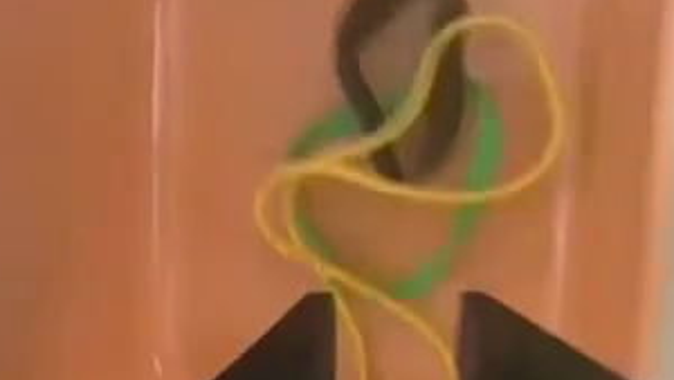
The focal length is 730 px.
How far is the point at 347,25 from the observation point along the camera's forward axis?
17.6 centimetres

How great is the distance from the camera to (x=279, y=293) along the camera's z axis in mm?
203

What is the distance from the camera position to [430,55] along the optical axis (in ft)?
0.55

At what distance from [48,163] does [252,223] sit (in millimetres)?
57

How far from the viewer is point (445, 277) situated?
192 millimetres

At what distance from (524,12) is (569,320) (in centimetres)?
7.9

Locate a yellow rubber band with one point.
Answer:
[524, 75]

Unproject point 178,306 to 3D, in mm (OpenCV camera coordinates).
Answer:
(-46, 34, 210)

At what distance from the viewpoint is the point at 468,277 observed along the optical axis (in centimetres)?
19.1

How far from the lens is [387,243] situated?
19.4cm

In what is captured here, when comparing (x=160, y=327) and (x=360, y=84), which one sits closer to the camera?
(x=360, y=84)

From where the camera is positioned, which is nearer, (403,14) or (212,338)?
(403,14)

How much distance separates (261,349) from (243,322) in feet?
0.42

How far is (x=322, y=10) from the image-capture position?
193 mm

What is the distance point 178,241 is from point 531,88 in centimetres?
10.5

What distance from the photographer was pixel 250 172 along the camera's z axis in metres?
0.20

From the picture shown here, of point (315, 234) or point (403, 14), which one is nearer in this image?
point (403, 14)

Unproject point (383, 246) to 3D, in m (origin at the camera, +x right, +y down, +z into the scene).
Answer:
(0.012, 0.015, 0.195)
